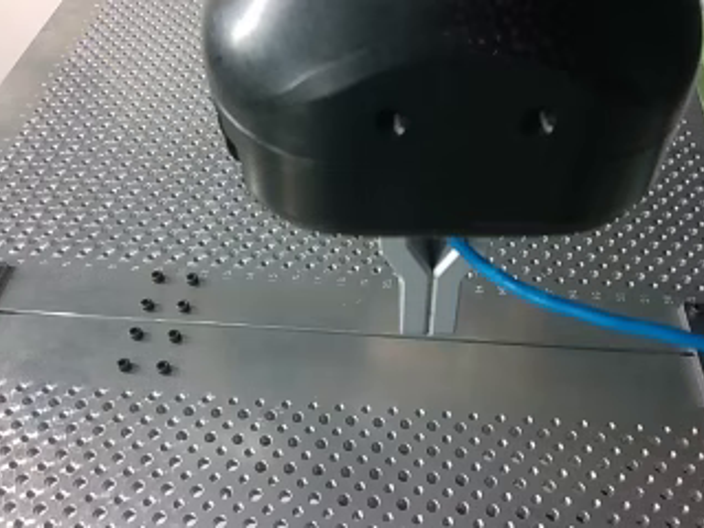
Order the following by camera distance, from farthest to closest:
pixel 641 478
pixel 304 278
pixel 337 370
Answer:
pixel 304 278 → pixel 337 370 → pixel 641 478

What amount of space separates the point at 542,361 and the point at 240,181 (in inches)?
13.34

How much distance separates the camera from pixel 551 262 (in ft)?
1.941

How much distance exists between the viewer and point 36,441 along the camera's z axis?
18.97 inches

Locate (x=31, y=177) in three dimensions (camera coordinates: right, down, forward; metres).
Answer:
(-0.313, -0.085, 0.674)

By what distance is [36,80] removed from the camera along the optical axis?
0.785 metres

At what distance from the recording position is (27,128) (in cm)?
72.6

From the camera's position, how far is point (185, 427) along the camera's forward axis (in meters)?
0.487

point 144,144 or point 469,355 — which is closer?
point 469,355

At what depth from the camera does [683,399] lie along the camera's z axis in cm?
49.7

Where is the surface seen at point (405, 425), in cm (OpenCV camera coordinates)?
(4.0, 11.9, 48.8)

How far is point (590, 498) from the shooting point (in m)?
0.445

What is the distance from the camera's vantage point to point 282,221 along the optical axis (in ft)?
2.070

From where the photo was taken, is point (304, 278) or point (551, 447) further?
point (304, 278)

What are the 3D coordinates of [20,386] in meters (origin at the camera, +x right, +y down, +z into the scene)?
(-0.249, 0.092, 0.514)

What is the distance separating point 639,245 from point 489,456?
0.858 feet

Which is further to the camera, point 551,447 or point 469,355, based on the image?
point 469,355

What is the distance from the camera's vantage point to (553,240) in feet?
2.005

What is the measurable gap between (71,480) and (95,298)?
163mm

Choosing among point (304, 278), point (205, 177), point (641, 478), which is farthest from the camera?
point (205, 177)

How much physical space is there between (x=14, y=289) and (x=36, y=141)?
0.666ft

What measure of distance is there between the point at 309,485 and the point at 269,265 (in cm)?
20.8

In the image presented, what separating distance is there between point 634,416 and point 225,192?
0.416 m
